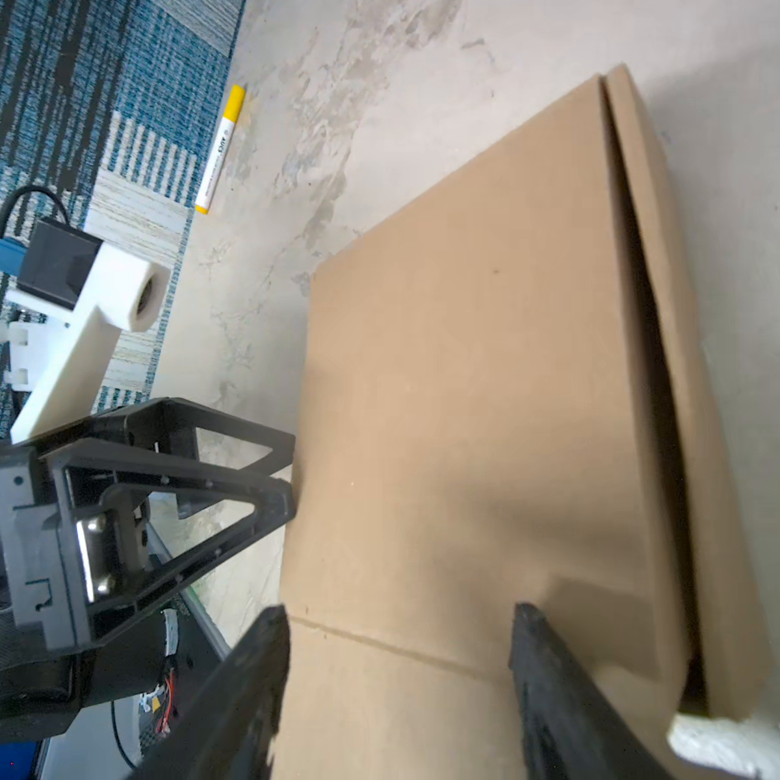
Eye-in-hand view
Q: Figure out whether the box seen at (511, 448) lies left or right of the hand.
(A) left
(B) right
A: B
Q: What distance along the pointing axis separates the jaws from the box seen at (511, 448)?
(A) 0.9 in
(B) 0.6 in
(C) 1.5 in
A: C
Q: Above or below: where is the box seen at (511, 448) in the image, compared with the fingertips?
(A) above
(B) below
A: A
